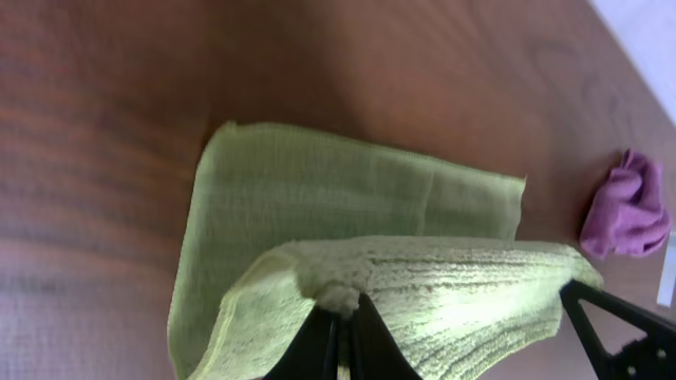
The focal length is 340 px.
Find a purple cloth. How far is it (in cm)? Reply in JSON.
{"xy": [627, 223], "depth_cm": 43.9}
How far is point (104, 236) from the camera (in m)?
0.146
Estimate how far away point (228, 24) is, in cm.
16.6
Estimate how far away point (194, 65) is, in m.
0.159
